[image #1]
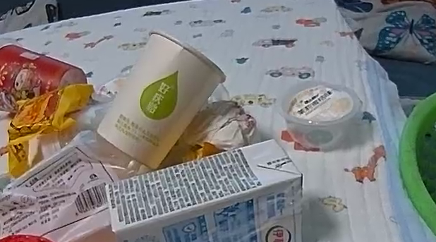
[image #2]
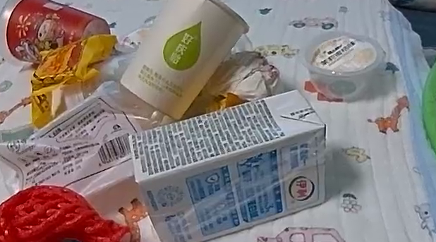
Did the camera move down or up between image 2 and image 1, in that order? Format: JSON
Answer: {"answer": "up"}
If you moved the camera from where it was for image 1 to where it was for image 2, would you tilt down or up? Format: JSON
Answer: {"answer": "down"}
